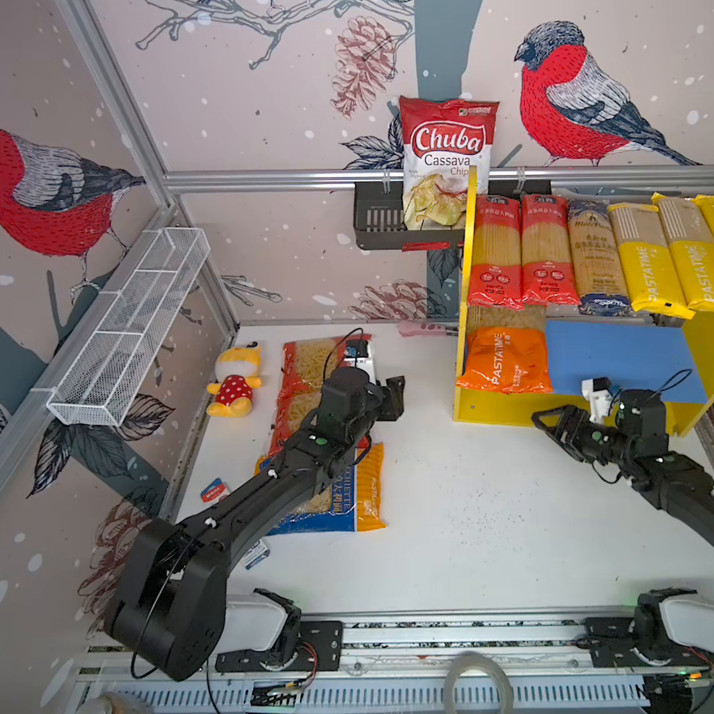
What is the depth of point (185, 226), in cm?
100.8
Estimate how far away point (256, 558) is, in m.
0.831
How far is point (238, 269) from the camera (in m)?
1.164
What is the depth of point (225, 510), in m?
0.483
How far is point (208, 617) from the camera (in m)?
0.428
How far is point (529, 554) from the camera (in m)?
0.845
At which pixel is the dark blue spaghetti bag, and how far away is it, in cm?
(600, 276), 69.6 cm
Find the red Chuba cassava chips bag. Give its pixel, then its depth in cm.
(448, 145), 83.9 cm
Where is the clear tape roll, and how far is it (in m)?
(469, 661), 0.745 m
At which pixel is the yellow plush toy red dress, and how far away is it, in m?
(237, 368), 1.065 m
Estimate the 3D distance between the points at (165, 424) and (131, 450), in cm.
12.3
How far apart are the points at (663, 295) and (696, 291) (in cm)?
5.4
